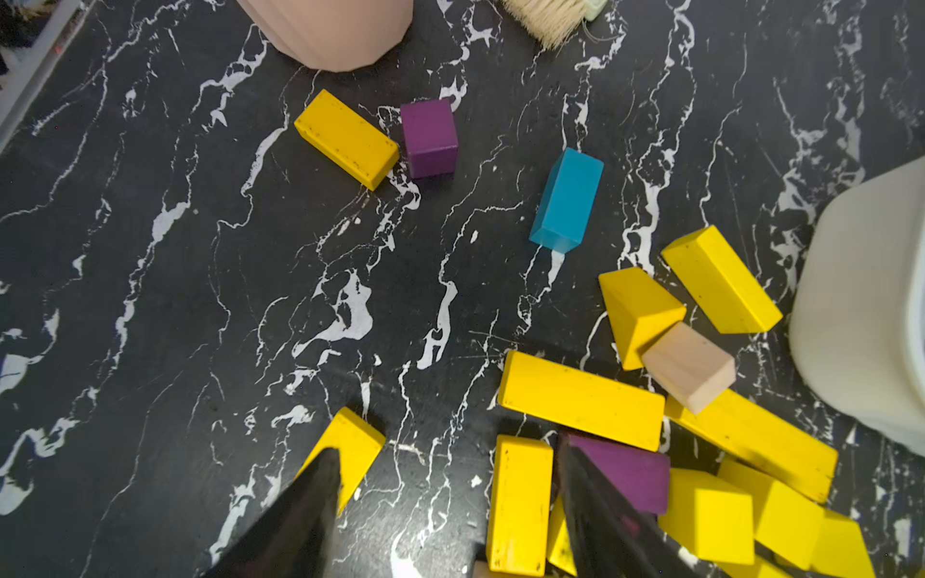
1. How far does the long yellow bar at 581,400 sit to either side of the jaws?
Right by 7.2 cm
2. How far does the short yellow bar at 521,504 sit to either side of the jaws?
Right by 3.6 cm
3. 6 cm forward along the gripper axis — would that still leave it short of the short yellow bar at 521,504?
No
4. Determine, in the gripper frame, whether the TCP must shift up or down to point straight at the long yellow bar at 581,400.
Down
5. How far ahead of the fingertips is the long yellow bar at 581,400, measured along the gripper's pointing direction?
7.0 cm
